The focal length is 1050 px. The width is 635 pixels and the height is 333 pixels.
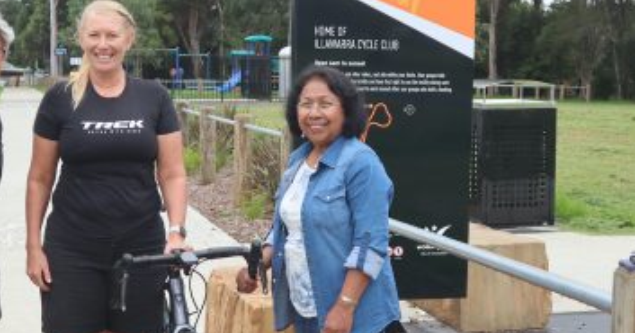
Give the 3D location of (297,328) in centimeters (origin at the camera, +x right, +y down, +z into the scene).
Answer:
(-7, 54, 351)

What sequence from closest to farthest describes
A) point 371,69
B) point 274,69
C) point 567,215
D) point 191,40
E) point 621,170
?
point 371,69 < point 567,215 < point 621,170 < point 274,69 < point 191,40

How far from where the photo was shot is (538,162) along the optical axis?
415 inches

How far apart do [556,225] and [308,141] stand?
798cm

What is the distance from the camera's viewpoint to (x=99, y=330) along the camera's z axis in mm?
4044

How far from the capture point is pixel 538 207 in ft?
35.5

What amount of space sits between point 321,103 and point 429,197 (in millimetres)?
2674

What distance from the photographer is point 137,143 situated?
155 inches

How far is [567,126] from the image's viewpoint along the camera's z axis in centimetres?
3021

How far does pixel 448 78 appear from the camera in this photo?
5868 millimetres

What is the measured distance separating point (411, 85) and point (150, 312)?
7.74ft

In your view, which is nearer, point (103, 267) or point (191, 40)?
point (103, 267)

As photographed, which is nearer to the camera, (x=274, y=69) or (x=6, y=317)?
(x=6, y=317)

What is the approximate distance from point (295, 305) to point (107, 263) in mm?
884

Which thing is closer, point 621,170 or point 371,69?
point 371,69

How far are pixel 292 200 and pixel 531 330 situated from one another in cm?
366

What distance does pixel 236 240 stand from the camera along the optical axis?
10.2 metres

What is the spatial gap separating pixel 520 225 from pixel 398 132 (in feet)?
17.3

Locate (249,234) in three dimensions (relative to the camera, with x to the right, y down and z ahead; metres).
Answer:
(-0.68, 0.68, 10.51)

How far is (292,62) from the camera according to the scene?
18.5ft

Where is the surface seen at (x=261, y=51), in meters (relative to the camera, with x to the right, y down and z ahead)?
(-2.75, -5.69, 52.08)

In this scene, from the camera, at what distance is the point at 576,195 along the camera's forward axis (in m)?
14.3

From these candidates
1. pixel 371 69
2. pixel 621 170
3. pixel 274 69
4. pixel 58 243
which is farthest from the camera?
pixel 274 69
